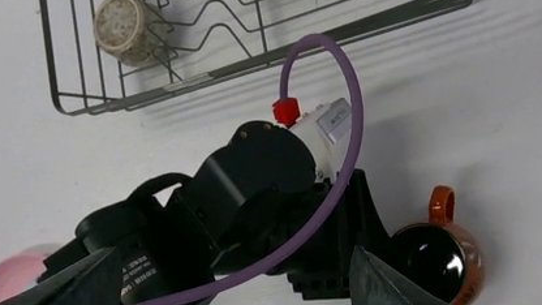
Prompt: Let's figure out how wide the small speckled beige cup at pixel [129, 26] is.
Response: Something like 8.0 centimetres.

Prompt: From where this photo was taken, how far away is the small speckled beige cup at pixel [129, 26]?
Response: About 52.5 centimetres from the camera.

